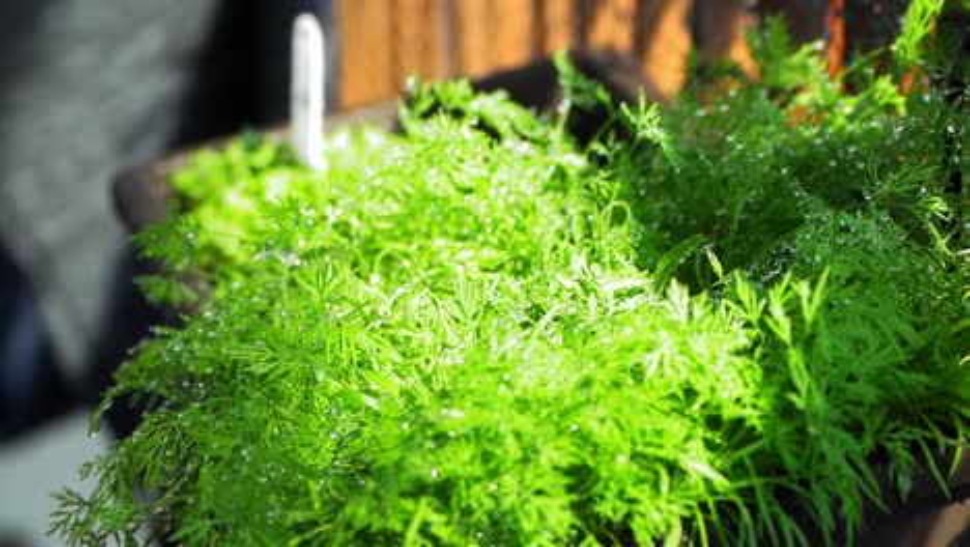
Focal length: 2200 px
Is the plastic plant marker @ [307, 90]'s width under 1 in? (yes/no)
Yes
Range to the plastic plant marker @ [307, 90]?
Looks like 107 cm.
